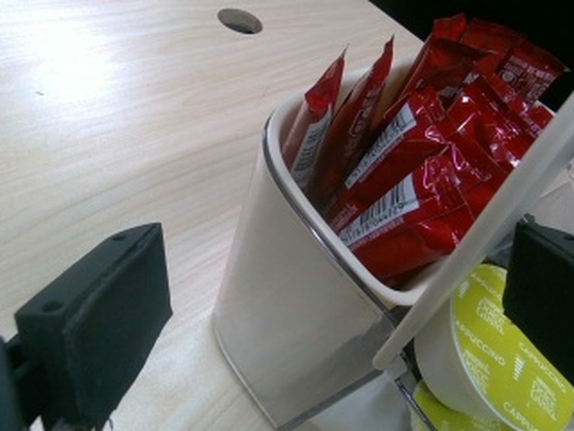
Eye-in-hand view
the yellow-green coffee capsule located at (x=503, y=354) z-depth - 11.9 centimetres
camera depth of the red sachets located at (x=418, y=169) - 10.7 centimetres
point (x=399, y=261) camera range - 11.0 centimetres
point (x=140, y=162) observed depth - 26.8 centimetres
camera-to-point (x=24, y=87) distance - 27.7 centimetres
point (x=110, y=401) camera range - 7.2 centimetres
estimated depth of point (x=379, y=363) - 9.8 centimetres
point (x=0, y=31) depth estimate - 30.4 centimetres
